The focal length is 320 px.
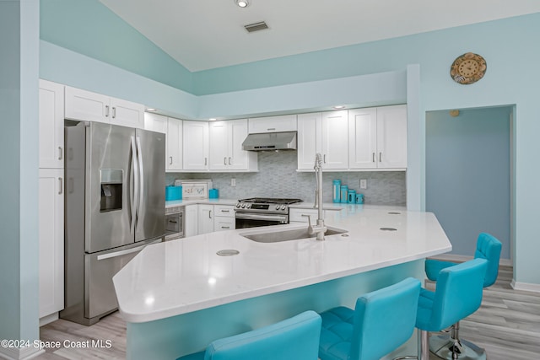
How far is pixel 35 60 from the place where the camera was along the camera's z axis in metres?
2.46

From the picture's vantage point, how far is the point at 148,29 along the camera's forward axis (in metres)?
4.51

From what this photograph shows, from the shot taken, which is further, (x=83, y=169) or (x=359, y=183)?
(x=359, y=183)

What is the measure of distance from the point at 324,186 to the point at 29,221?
358 cm

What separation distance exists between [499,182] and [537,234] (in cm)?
134

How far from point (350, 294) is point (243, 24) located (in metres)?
3.76

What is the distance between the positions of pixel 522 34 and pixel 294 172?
129 inches

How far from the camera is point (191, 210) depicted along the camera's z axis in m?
4.73

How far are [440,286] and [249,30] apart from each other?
3.99 metres

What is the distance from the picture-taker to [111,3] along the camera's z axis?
4.02 m

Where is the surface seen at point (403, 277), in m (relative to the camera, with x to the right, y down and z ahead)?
(0.84, 0.62, 2.02)

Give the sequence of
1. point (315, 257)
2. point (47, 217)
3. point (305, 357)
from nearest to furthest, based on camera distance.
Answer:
1. point (305, 357)
2. point (315, 257)
3. point (47, 217)

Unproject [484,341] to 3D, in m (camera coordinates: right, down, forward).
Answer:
(1.76, 1.33, 2.62)

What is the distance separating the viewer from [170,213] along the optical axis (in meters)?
4.33

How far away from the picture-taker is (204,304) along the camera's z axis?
106cm

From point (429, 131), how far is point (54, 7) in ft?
17.6

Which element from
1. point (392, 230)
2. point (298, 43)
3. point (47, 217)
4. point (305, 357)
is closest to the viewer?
point (305, 357)

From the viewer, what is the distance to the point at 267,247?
1798 mm

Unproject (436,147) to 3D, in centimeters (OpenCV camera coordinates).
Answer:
(270, -53, 519)

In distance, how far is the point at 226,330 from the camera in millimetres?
1416

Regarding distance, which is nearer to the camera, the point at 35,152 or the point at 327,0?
the point at 35,152

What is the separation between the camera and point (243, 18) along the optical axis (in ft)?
13.7

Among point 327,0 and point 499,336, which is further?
point 327,0
